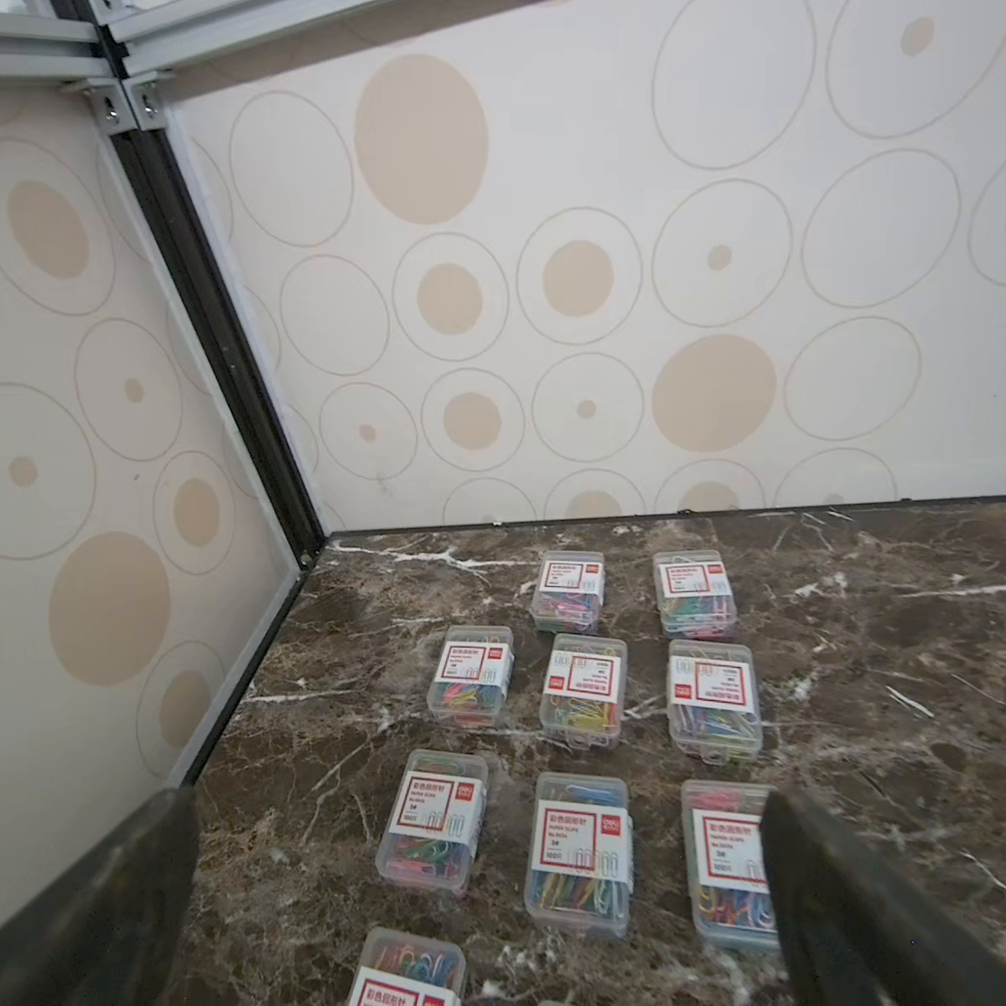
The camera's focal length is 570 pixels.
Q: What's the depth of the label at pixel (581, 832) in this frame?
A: 300 millimetres or so.
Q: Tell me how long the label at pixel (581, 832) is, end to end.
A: Looks like 50 millimetres.
